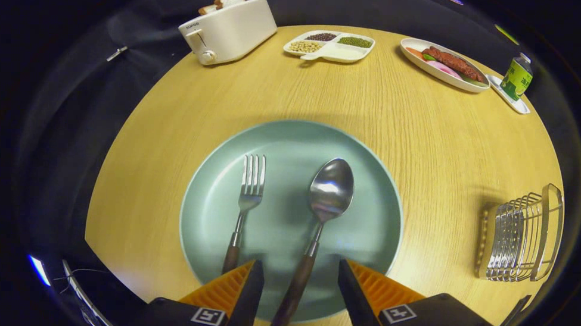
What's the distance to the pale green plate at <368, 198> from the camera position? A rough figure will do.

6 in

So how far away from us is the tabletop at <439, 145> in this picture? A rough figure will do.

7 in

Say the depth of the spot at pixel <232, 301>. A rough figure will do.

3 in

